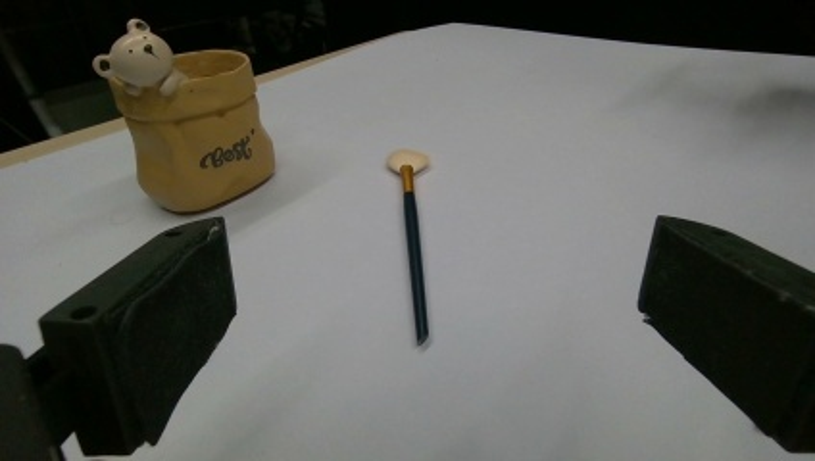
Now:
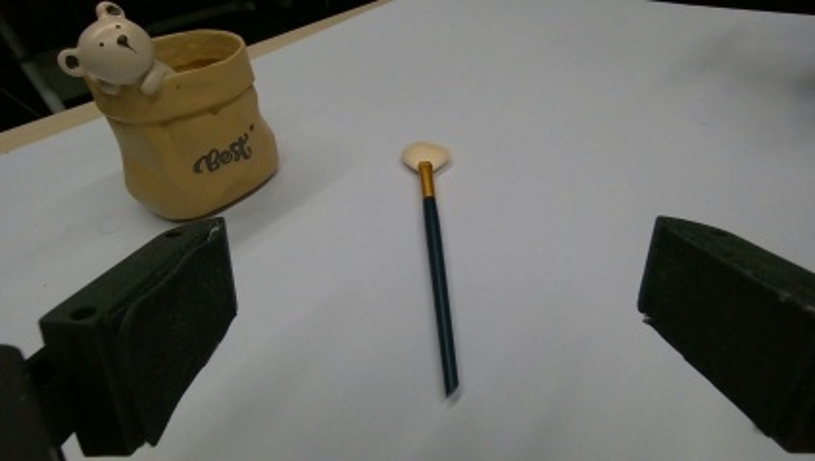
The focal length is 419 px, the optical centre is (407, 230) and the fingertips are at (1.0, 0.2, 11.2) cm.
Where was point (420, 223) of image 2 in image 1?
[400, 218]
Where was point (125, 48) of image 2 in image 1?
[150, 55]
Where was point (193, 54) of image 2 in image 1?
[203, 70]
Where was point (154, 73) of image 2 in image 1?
[172, 79]
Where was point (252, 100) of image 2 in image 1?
[254, 109]
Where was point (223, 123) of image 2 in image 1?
[228, 125]
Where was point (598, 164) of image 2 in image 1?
[566, 170]
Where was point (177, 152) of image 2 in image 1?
[187, 148]
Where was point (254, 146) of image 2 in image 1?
[254, 148]
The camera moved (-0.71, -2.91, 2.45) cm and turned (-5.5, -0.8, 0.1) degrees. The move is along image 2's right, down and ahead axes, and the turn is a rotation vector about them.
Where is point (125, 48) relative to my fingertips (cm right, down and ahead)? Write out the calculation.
Match in image 1: (150, 55)
Lens distortion: small
Without the rotation = (150, 55) rotated by (5.5, 0.8, -0.1) degrees = (146, 8)
Shift in y = 8 - 48 = -40 px
Pixels from centre = 8 - 230 = -222 px
Depth = (focal length * move down - pixels from centre * move ahead) / shift = (419 * (-2.91) - (-222) * 2.45) / (-40) = (-1219.29 - (-543.9)) / (-40) = -675.39 / (-40) = 16.9 cm
Right of the camera = (x - centre x) * depth / focal length = (125 - 407) * 16.9 / 419 = -11.4 cm
Down from the camera = (y - centre y) * depth / focal length = (48 - 230) * 16.9 / 419 = -7.3 cm
From the fingertips = (right, down, depth) - fingertips = (-11.4, -7.3, 16.9) - (1.0, 0.2, 11.2) = (-12.4, -7.5, 5.7) cm
Between the fingers? no
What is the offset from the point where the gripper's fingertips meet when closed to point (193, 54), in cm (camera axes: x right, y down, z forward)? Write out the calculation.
Match in image 1: (203, 70)
Lens distortion: small
Without the rotation = (203, 70) rotated by (5.5, 0.8, -0.1) degrees = (201, 24)
Shift in y = 24 - 54 = -30 px
Pixels from centre = 24 - 230 = -206 px
Depth = (focal length * move down - pixels from centre * move ahead) / shift = (419 * (-2.91) - (-206) * 2.45) / (-30) = (-1219.29 - (-504.7)) / (-30) = -714.59 / (-30) = 23.8 cm
Right of the camera ≈ -12.3 cm
Down from the camera ≈ -10.1 cm
From the fingertips = (right, down, depth) - fingertips = (-12.3, -10.1, 23.8) - (1.0, 0.2, 11.2) = (-13.3, -10.3, 12.6) cm
Between the fingers? no
